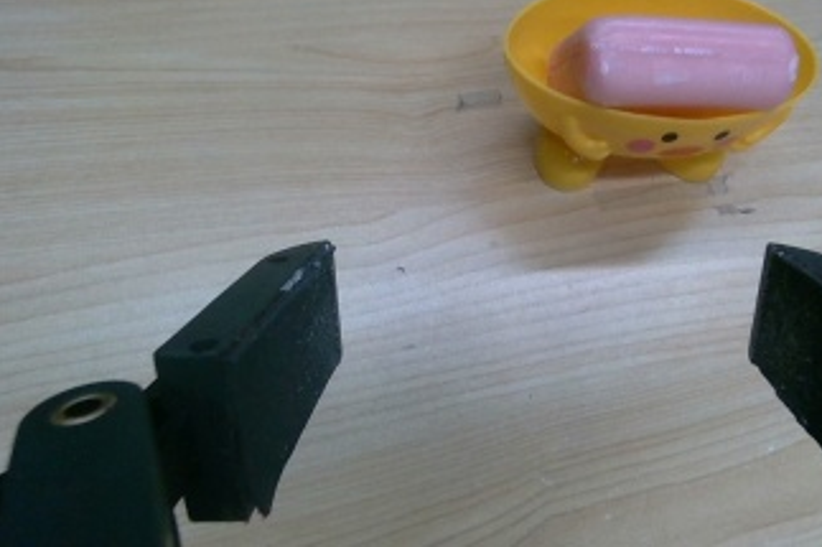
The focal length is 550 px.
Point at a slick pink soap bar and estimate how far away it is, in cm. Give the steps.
Pixel: (634, 62)
Edge pixels: (551, 59), (795, 70)
Apparent span = √((795 − 551)² + (70 − 59)²) = 244 px
Actual span ≈ 8.3 cm
Distance = focal length × actual span / apparent span = 550 × 8.3 / 244 = 18.7 cm
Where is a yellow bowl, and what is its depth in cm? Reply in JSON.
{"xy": [589, 133], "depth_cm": 19.8}
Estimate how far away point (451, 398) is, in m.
0.19
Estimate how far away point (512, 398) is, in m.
0.19
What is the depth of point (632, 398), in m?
0.20
